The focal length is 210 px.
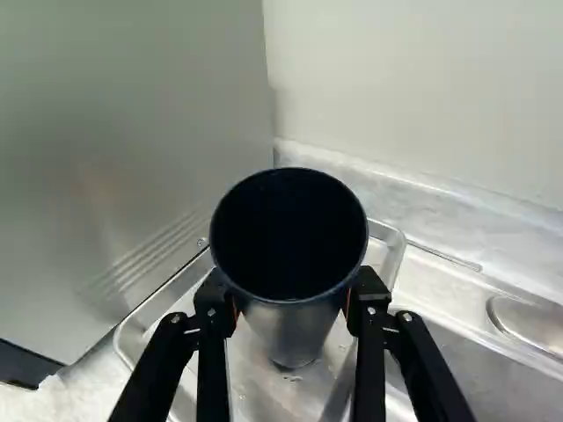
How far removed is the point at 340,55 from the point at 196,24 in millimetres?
184

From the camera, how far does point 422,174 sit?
30.5 centimetres

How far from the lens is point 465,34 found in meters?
0.206

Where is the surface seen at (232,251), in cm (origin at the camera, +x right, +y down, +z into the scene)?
(-3.6, 2.1, 13.5)

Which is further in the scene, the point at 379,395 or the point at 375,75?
the point at 375,75

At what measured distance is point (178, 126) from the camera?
203mm

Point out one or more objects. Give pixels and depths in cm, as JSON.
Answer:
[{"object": "tray", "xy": [256, 387], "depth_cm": 19.9}, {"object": "cup", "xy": [295, 328], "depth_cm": 10.8}]

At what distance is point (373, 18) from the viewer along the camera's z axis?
238 millimetres

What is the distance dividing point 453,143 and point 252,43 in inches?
10.83

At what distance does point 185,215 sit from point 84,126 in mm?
122

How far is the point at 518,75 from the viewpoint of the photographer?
20.2 centimetres

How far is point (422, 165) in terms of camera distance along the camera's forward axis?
0.303 meters

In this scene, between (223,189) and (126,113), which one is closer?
(126,113)

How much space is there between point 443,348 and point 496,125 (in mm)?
261

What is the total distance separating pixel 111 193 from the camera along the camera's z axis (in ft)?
0.570

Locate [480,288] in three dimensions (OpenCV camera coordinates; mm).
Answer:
(256, 94, 275)

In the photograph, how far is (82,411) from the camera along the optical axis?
18.7cm

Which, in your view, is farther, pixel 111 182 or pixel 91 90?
pixel 111 182
